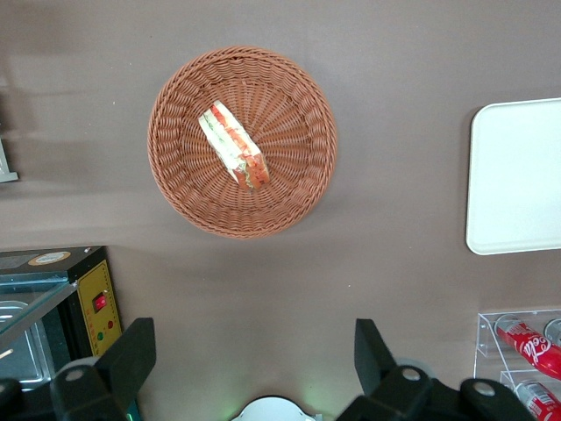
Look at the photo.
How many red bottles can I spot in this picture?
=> Two red bottles
What's the camera depth reading for the basket seen at x=302, y=189? Round it.
=> roughly 57 cm
For a two-finger grasp, how wide is the basket seen at x=302, y=189? Round it.
=> roughly 29 cm
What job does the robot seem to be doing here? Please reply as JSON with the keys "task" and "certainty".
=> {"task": "handling food, possibly moving the wrapped sandwich from the woven basket to the white tray", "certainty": "low"}
What is the direct line distance between the counter seen at x=394, y=53 and the basket seen at x=302, y=189? Round it.
=> roughly 26 cm
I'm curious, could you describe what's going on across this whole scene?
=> A round woven basket holding a wrapped sandwich sits on a plain grey surface, with a white rectangular tray to its right. A black appliance with a yellow control panel and a glass door is at the lower left, and a clear holder with red bottles is at the lower right. Dark gripper fingers reach in from the bottom edge.
